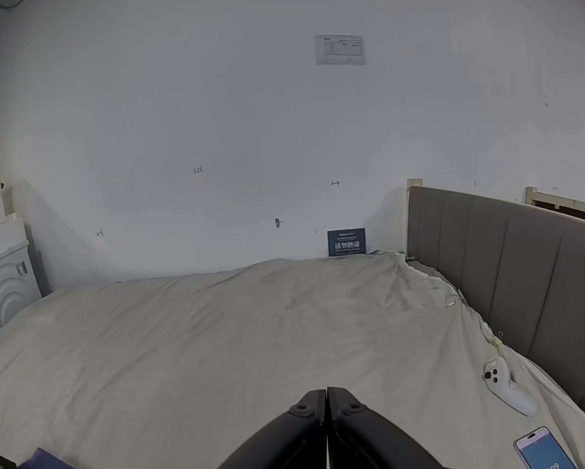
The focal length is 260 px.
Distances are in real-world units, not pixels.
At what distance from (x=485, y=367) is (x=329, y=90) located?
115.9 cm

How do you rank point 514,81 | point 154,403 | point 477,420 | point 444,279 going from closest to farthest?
point 477,420 < point 154,403 < point 444,279 < point 514,81

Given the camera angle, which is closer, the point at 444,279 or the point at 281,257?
the point at 444,279

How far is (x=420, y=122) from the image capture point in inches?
42.79

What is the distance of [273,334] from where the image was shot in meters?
0.613

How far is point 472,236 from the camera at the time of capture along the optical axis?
23.11 inches

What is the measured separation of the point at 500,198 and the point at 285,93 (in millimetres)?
1223

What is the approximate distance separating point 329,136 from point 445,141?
56.4 centimetres

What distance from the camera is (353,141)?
3.672 ft

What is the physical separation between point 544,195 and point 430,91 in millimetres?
864

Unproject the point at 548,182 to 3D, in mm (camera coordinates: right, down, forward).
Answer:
(1537, -404, 1098)

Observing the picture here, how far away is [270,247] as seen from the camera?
1226 millimetres

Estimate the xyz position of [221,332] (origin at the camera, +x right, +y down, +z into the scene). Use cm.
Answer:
(-19.1, 24.9, 64.8)

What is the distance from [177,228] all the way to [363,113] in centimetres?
99.7

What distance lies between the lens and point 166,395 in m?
0.436

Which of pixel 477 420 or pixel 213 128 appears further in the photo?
pixel 213 128

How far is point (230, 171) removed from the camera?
115.7cm

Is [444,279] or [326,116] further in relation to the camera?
[326,116]

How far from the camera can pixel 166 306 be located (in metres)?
0.838

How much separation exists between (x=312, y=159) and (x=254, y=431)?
1.035 m

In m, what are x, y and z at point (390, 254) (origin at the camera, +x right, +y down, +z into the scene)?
(0.417, 0.081, 1.077)

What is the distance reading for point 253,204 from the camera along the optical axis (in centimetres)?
118.8

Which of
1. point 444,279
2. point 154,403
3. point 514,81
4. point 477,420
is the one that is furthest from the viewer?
point 514,81
